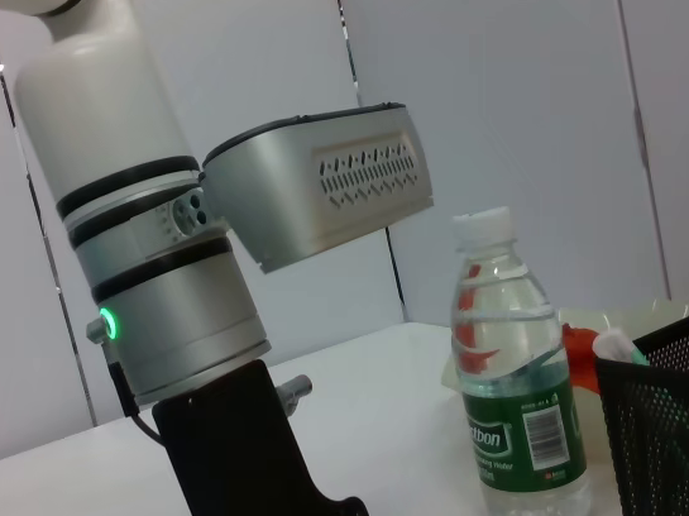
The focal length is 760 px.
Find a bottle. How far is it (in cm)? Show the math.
Position in the image: (518, 393)
Opposite edges: (458, 384), (568, 364)
Span in pixels = √((568 - 458)² + (384 - 364)²) = 112 px
True span ≈ 6.0 cm
Distance from the camera = focal length × true span / span in pixels = 760 × 6.0 / 112 = 40.7 cm
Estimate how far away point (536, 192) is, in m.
0.74
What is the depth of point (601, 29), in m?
0.63
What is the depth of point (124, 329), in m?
0.31
